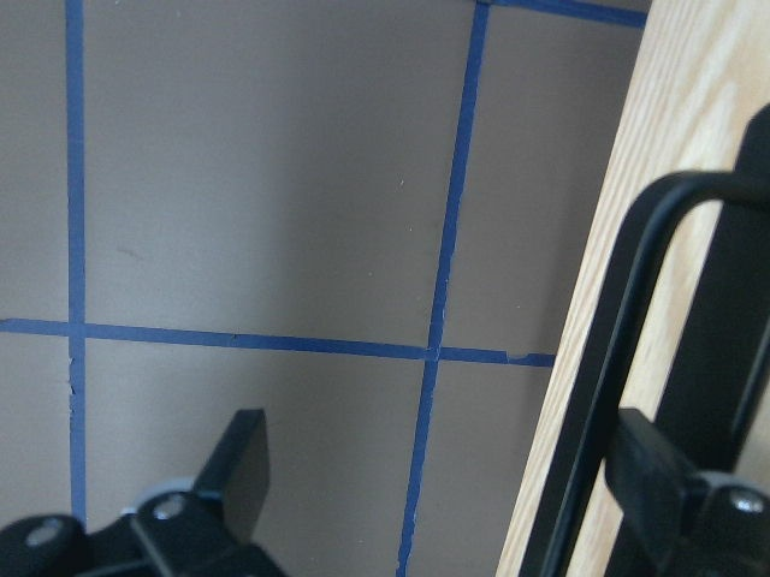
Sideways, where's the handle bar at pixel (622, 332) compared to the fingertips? 0.042 metres to the right
